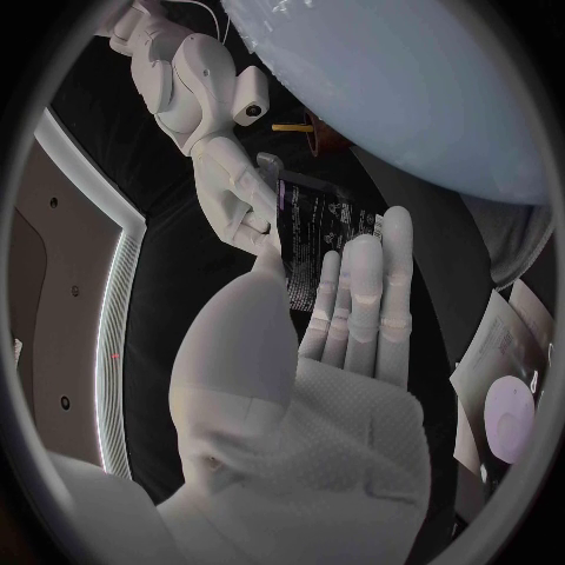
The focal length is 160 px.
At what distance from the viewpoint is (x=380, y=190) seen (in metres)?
0.26

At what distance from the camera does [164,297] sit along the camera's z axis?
767mm

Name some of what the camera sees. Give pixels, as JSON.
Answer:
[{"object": "packet", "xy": [336, 225]}]

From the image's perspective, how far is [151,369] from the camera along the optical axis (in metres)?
0.65

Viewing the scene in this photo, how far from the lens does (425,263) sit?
0.20 meters

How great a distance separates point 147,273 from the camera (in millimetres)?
904

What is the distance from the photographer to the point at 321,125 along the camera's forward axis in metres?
0.23

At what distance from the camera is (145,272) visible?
3.025 feet

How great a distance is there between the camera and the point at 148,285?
85.8cm
